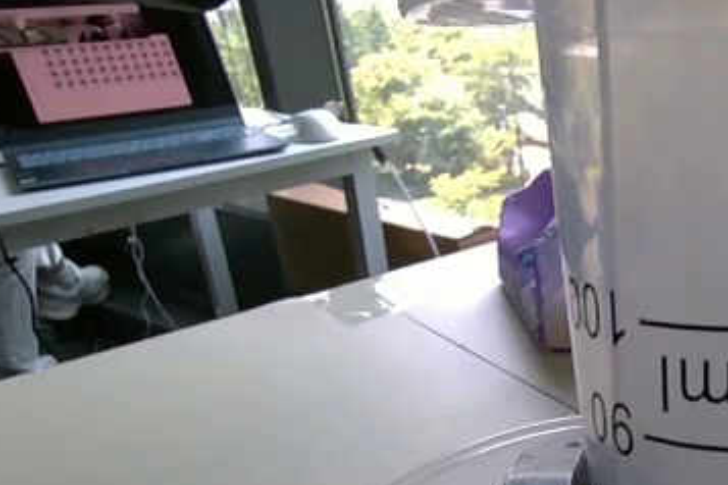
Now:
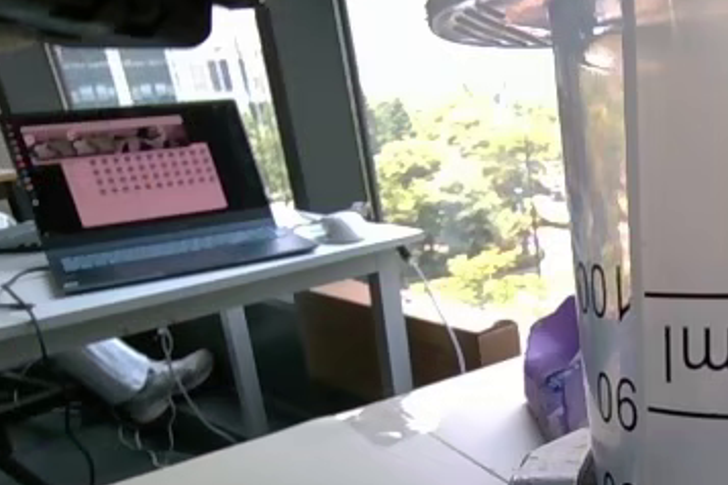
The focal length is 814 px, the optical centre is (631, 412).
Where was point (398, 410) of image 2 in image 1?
[370, 290]
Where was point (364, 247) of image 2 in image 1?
[337, 147]
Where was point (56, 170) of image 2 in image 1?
[5, 59]
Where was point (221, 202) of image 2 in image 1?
[185, 99]
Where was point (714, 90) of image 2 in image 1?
moved
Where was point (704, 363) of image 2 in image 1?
moved
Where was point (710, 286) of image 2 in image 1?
moved
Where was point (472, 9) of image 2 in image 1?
on the gripper
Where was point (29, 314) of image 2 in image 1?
out of view
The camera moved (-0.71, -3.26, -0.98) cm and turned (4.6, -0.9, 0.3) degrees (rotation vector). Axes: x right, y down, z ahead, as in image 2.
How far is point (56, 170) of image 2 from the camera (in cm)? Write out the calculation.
In image 1: (5, 59)
Lens distortion: too large to triangulate
Depth by eye ≈ 98.2 cm
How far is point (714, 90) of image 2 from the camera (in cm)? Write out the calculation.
In image 1: it moved, so can't triangulate
Depth by eye ≈ 6.3 cm
